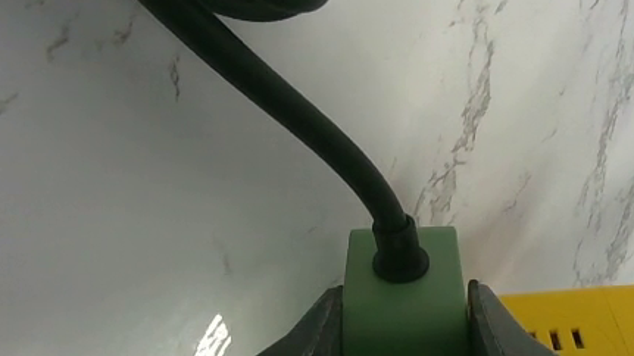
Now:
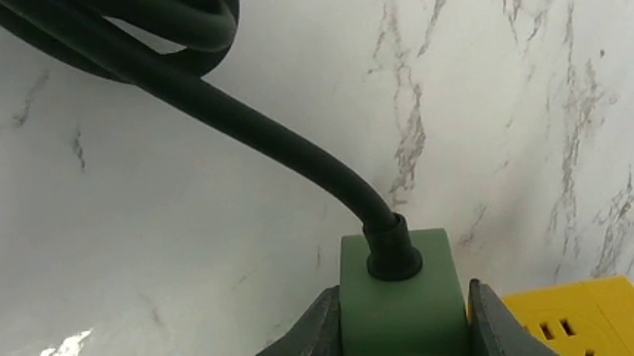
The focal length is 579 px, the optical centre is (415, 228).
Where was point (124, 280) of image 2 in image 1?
[202, 222]
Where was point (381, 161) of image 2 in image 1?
[448, 119]
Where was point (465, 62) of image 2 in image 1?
[535, 24]
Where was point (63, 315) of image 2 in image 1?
[140, 255]
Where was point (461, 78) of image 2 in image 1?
[528, 41]
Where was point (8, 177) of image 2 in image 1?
[103, 99]
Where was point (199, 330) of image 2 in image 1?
[265, 280]
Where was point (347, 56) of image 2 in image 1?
[435, 5]
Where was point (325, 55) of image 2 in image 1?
[416, 1]
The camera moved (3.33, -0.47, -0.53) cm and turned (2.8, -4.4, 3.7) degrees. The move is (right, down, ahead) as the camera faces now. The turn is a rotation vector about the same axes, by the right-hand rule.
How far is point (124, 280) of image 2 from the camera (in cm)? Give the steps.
Same point in image 1: (202, 222)
Lens distortion: small
With the camera's turn undone = (202, 222) rotated by (-2.8, 4.4, -3.7) degrees = (252, 262)
Shift in x = 252 − 124 = 128 px
Pixels from centre = 252 − 415 = -163 px
Depth = (focal length × move right − pixels from centre × move ahead) / shift = (579 × 3.33 − (-163) × (-0.53)) / 128 = (1928.07 − 86.39) / 128 = 1841.68 / 128 = 14.4 cm
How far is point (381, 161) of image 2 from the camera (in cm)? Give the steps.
Same point in image 1: (448, 119)
Lens distortion: small
With the camera's turn undone = (448, 119) rotated by (-2.8, 4.4, -3.7) degrees = (486, 144)
Shift in x = 486 − 381 = 105 px
Pixels from centre = 486 − 415 = 71 px
Depth = (focal length × move right − pixels from centre × move ahead) / shift = (579 × 3.33 − 71 × (-0.53)) / 105 = (1928.07 − (-37.63)) / 105 = 1965.7 / 105 = 18.7 cm
